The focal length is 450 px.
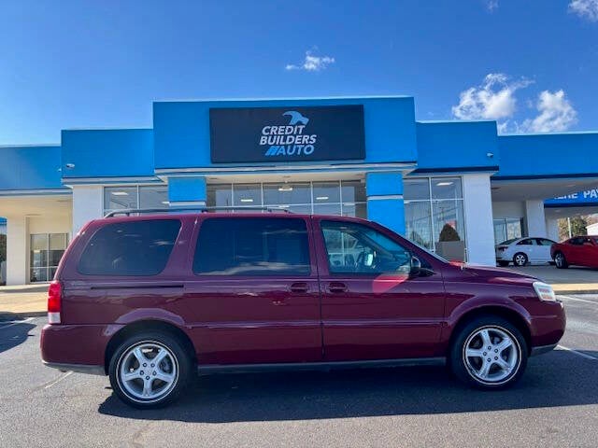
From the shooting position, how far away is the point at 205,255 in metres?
4.57

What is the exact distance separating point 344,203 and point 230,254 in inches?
535

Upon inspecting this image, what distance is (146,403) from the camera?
4398 mm

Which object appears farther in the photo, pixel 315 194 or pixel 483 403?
pixel 315 194

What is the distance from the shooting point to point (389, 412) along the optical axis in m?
4.17

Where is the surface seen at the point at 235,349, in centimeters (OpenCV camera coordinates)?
(-61, 122, 442)

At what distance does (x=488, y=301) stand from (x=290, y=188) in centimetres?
1360

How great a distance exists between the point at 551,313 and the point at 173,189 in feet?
44.0

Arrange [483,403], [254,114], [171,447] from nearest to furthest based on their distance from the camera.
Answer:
[171,447]
[483,403]
[254,114]

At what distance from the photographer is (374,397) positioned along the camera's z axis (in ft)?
15.0

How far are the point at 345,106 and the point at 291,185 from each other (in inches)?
149

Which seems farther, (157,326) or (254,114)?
(254,114)

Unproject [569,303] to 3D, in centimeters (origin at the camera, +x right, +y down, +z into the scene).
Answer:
(620, 183, 1042)

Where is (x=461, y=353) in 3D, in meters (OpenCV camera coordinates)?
(1.65, 1.32, 4.63)

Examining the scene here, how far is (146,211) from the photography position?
4891 mm

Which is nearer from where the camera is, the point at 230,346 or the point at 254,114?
the point at 230,346

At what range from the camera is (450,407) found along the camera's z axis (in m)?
4.24

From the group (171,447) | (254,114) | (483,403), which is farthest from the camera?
(254,114)

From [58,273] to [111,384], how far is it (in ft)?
3.96

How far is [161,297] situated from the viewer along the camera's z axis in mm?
4398

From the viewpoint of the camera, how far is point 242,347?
14.5 feet

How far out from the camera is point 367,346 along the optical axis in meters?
4.51

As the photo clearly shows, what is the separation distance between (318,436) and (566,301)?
9.35m
